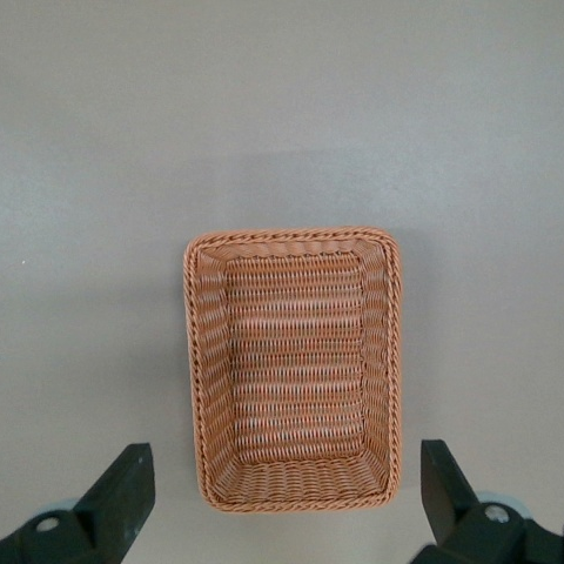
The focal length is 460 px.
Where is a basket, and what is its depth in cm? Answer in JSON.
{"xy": [293, 308], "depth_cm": 57.0}
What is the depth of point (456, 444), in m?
0.598
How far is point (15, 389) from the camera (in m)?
0.584
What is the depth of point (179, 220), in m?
0.561
